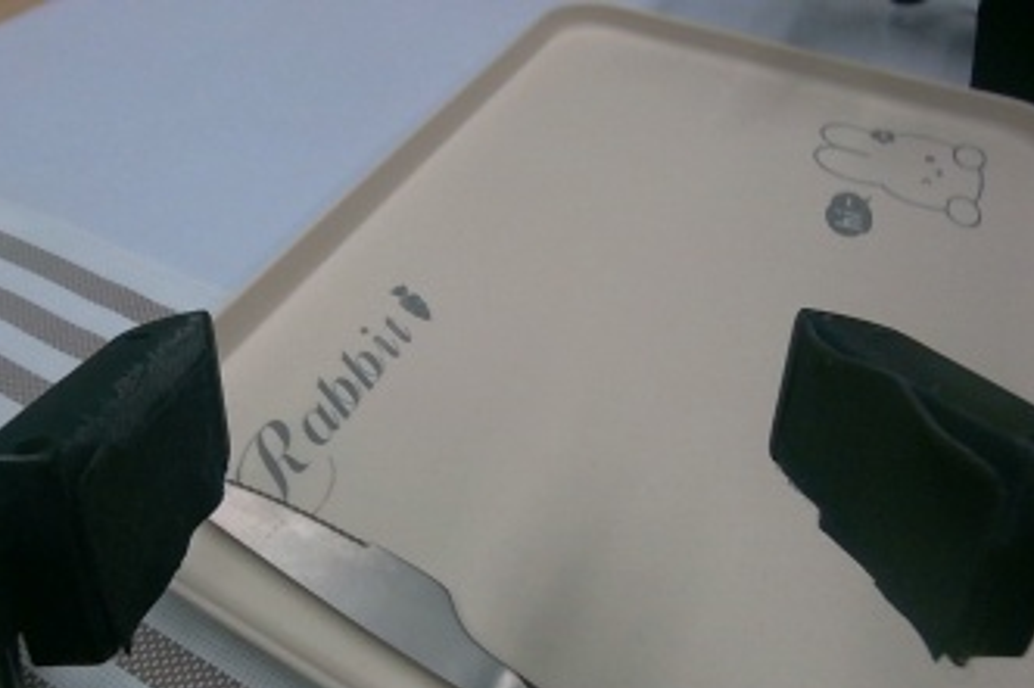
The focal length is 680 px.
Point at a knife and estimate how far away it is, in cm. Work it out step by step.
Pixel: (378, 589)
Opposite edges: (398, 648), (440, 586)
Apparent size = sqrt((440 - 398)^2 + (648 - 586)^2) = 75 px
Actual size: about 1.9 cm
Distance = focal length * actual size / apparent size = 680 * 1.9 / 75 = 17.2 cm
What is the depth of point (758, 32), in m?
0.40
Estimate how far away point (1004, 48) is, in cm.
38.8
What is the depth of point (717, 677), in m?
0.17
